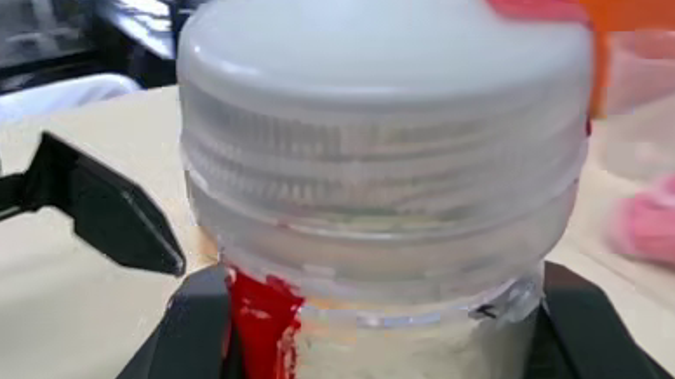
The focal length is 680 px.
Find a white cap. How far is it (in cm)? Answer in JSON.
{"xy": [383, 138], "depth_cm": 5.5}
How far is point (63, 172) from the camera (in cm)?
21.5
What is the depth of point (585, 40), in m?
0.062
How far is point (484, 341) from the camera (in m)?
0.066
